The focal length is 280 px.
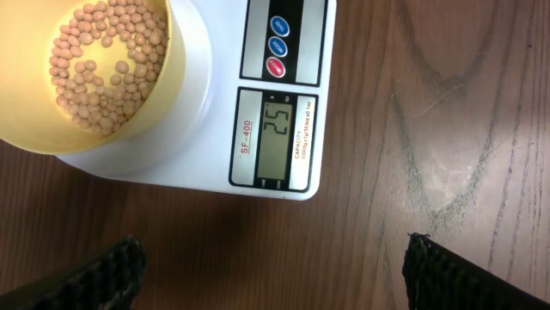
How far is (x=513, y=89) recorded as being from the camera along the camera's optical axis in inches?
7.72

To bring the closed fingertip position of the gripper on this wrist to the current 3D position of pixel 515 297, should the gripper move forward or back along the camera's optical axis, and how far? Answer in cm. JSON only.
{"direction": "back", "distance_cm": 3.6}

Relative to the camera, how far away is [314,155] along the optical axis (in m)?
0.195

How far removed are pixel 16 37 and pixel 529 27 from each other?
338mm

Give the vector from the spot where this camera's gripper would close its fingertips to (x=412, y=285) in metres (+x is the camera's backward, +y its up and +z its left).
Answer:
(-0.001, -0.012, -0.048)

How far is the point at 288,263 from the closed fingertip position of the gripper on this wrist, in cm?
11.9

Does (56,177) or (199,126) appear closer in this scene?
(199,126)

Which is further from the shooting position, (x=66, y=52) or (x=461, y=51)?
(x=461, y=51)

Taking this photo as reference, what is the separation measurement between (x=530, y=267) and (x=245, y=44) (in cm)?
25.0

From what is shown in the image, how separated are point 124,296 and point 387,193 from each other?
6.77 inches

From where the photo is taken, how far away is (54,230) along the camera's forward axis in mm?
227

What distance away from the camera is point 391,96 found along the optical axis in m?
0.205

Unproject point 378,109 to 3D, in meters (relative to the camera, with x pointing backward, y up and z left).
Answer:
(-0.206, 0.034, -0.075)

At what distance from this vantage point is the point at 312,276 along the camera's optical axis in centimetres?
20.2

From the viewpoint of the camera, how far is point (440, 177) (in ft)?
0.649

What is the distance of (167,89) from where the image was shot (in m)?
0.155

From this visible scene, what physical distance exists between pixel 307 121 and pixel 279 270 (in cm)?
11.0

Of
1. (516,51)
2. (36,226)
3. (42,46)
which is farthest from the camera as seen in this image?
(36,226)

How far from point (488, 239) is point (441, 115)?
0.302 ft

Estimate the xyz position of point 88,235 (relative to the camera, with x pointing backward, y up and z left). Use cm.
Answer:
(-22.3, -6.5, 15.3)

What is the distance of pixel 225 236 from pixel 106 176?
0.318ft

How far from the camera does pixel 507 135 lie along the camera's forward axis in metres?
0.195

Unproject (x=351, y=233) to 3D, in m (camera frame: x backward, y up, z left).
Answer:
(-0.201, -0.056, -0.054)

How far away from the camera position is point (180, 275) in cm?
21.3

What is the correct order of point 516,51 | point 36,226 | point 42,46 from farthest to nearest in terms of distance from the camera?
point 36,226 → point 516,51 → point 42,46

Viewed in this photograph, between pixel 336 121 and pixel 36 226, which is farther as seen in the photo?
pixel 36 226

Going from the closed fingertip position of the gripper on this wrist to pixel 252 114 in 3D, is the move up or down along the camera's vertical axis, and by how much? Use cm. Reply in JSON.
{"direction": "up", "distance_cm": 6.3}
